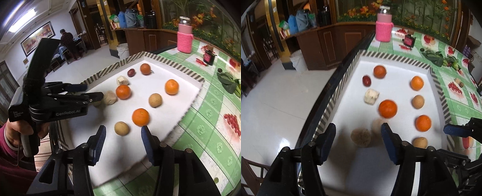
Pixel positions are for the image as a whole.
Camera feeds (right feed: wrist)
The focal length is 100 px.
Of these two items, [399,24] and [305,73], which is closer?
[399,24]

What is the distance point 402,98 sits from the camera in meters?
0.190

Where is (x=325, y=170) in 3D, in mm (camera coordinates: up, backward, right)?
(-109, -105, -54)

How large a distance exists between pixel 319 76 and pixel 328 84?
1345 millimetres

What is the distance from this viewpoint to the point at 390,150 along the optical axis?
7.8 centimetres

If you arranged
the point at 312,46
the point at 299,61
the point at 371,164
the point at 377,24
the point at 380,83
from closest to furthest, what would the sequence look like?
the point at 371,164 → the point at 380,83 → the point at 377,24 → the point at 312,46 → the point at 299,61

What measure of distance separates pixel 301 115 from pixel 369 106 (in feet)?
3.645

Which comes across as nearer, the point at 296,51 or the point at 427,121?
the point at 427,121

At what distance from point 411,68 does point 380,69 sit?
113 millimetres

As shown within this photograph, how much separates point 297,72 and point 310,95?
31.43 inches

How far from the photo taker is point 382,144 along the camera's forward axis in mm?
135

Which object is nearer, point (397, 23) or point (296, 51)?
point (397, 23)

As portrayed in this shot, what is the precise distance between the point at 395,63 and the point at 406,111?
0.485 ft

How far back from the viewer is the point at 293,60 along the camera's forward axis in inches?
50.88

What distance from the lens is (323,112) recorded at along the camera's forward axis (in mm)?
128

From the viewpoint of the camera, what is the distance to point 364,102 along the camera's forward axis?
0.183 meters

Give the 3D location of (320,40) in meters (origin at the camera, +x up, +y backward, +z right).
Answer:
(0.803, -1.062, -0.548)

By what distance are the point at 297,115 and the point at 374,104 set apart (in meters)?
1.158

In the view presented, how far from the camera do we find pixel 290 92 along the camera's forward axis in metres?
1.199

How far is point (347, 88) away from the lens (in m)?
0.206

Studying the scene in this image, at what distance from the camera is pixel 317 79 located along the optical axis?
1353 millimetres

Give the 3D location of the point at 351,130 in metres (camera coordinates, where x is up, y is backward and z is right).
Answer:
(-0.052, -0.150, -0.016)

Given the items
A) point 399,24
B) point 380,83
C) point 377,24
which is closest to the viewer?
point 380,83
